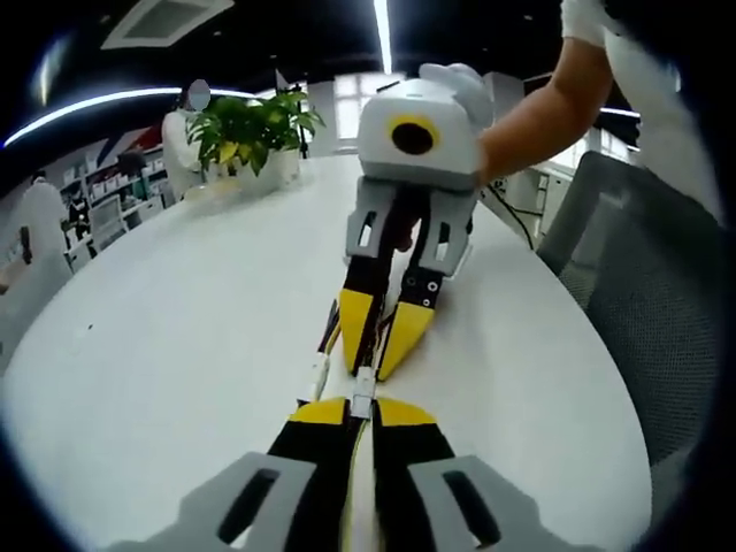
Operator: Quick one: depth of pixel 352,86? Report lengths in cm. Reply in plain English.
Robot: 374.9 centimetres from the camera.
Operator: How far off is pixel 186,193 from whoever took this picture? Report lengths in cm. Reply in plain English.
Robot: Roughly 52.2 centimetres.
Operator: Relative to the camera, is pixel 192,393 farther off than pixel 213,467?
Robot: yes
